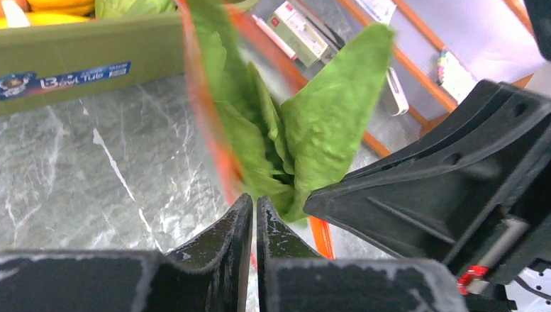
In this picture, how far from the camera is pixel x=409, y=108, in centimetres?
72.2 centimetres

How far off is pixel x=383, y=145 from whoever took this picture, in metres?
0.641 metres

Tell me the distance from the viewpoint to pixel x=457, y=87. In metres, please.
0.538 metres

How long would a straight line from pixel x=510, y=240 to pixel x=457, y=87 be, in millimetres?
469 millimetres

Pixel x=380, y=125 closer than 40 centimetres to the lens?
No

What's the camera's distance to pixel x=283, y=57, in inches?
21.8 inches

